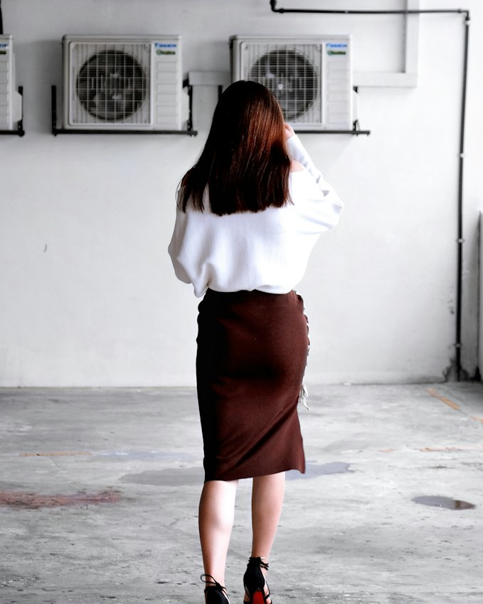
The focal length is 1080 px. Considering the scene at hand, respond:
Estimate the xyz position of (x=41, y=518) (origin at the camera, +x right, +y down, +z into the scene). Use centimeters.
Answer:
(-76, 82, 416)

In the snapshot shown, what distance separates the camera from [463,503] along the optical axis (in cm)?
444

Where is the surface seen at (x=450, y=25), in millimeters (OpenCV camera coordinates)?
(1339, -1772, 6843)

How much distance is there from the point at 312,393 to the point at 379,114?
1.82 metres

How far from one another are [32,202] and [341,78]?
206cm

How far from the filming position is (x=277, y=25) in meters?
6.72

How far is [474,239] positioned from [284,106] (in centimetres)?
157

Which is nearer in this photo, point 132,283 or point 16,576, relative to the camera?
point 16,576

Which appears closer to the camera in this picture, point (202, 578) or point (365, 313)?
point (202, 578)

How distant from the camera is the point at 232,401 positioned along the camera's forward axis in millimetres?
2908

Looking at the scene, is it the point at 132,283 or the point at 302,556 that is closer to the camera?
the point at 302,556

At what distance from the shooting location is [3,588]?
11.1ft

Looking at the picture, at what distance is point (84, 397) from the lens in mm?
6598

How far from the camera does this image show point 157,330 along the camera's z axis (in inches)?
271

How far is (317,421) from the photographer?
5987 mm

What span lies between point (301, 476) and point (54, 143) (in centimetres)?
292

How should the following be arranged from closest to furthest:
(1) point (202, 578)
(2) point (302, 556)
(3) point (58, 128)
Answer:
(1) point (202, 578) → (2) point (302, 556) → (3) point (58, 128)

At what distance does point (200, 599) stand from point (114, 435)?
93.1 inches

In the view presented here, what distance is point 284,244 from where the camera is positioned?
9.35 ft

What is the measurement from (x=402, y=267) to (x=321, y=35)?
1.57m

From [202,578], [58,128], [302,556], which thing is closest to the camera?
[202,578]

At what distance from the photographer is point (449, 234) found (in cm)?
699

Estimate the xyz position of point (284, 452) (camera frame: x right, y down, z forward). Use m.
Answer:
(0.12, 0.41, 2.99)
